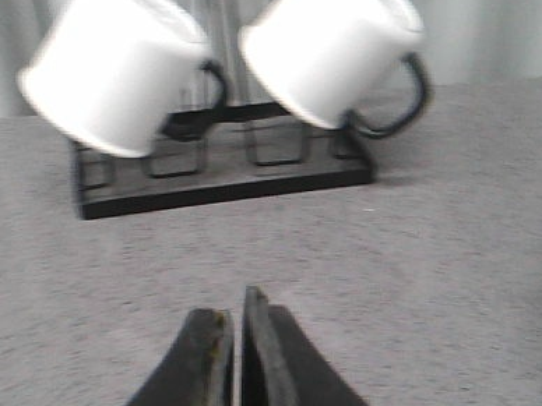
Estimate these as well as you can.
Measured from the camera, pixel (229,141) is 577 millimetres away.
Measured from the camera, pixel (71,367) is 373 millimetres away.
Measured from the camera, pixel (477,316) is 408 millimetres away.
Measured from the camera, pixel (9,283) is 430 millimetres away.
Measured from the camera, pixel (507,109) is 630 millimetres away.
